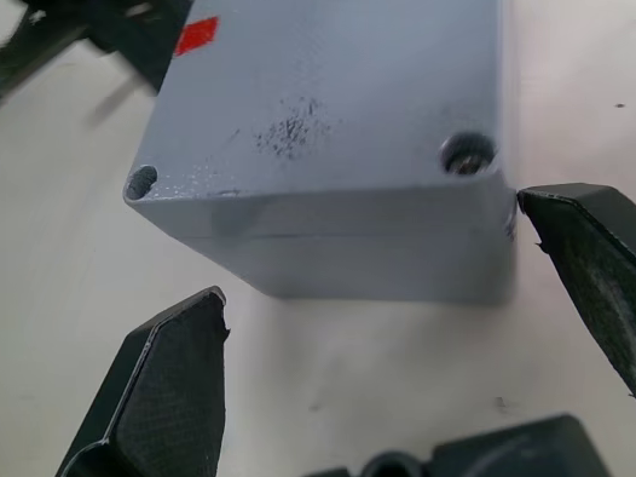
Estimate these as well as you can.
[request] What depth would a depth sensor at the camera report for the lid seen at (329,75)?
[reply] 0.089 m
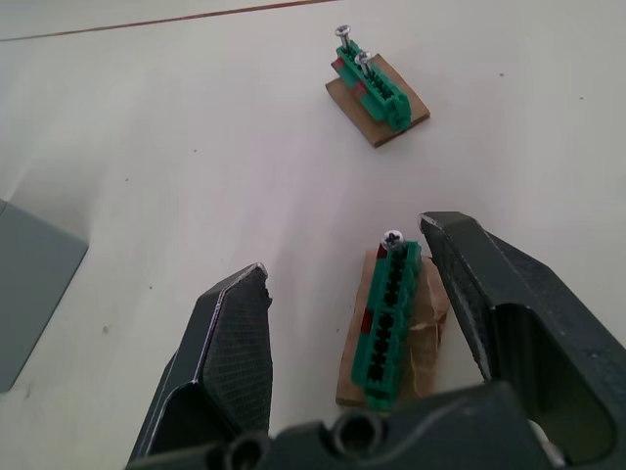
[request] What depth would a depth sensor at the camera report for the point at (444,308)?
[reply] 0.107 m
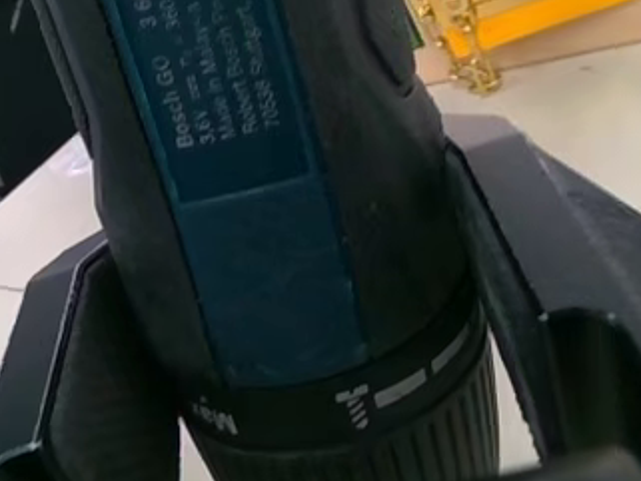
[request] What depth would a depth sensor at the camera report for the point at (514,148)?
[reply] 0.077 m
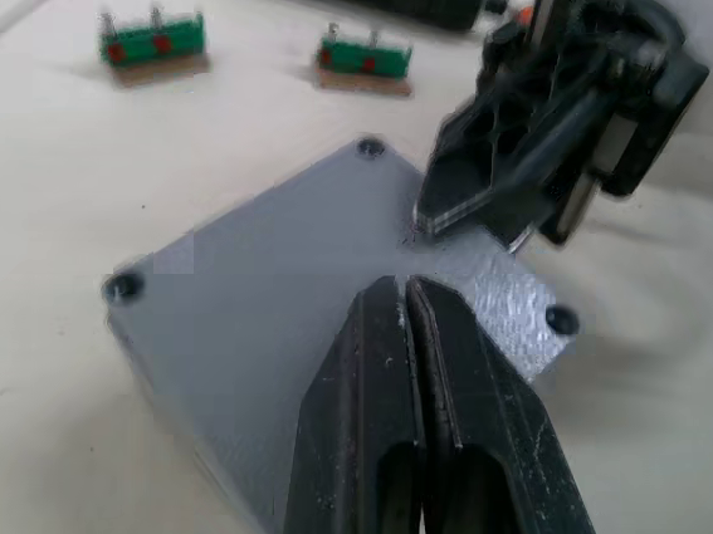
[request] What depth would a depth sensor at the camera report for the lid seen at (268,292)?
[reply] 0.105 m
